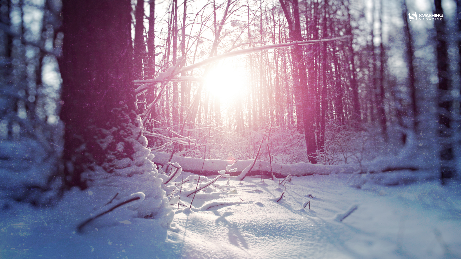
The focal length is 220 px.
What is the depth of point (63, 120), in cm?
196.4
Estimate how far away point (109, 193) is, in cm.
197.9
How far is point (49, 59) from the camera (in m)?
1.985
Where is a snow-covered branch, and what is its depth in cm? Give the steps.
Position in the image: (210, 61)
Opposite edges: (136, 83), (350, 35)
Size in the image = sqrt((350 - 136)**2 + (83 - 35)**2) = 219 px
True size ~ 254.1 cm
Depth = focal length * true size / size in the image = 220 * 254.1 / 219 = 255.3 cm
